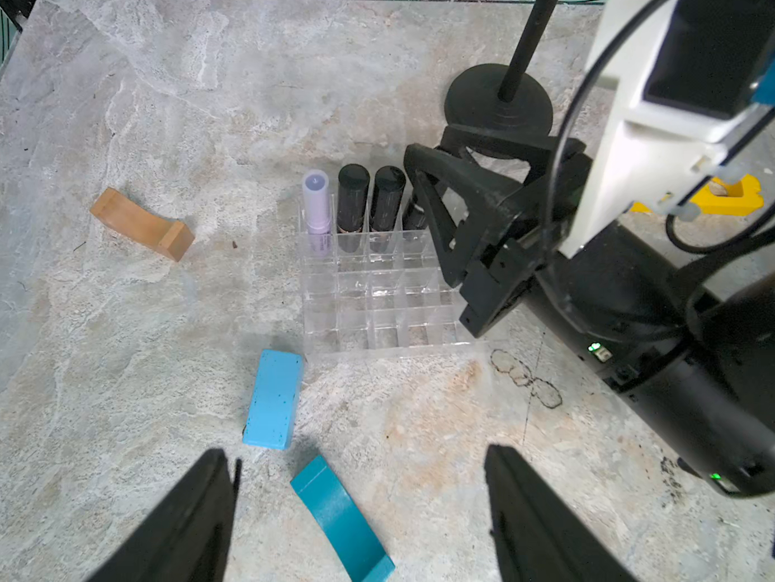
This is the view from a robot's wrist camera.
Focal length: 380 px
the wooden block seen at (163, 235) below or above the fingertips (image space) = above
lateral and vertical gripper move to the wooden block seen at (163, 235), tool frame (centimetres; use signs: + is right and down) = -16.3, 4.2
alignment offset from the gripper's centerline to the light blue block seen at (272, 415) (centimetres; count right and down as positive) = -5.7, 11.2
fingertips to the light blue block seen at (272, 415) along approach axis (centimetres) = 11.2
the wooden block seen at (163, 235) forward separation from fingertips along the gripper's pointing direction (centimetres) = 22.2
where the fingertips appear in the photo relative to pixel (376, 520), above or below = above
